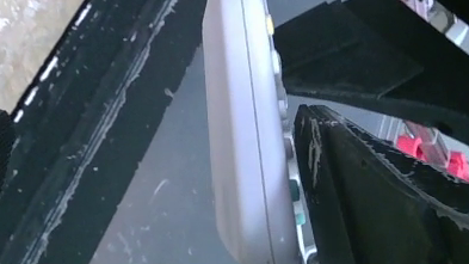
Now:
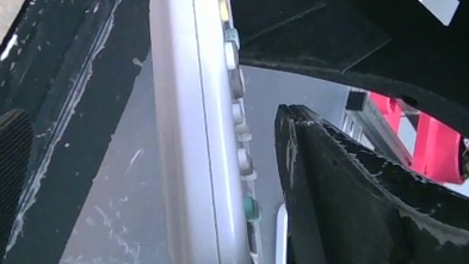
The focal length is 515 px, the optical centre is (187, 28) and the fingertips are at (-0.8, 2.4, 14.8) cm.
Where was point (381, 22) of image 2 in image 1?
[413, 54]
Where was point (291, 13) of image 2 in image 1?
[329, 47]
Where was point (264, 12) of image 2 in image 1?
[303, 46]
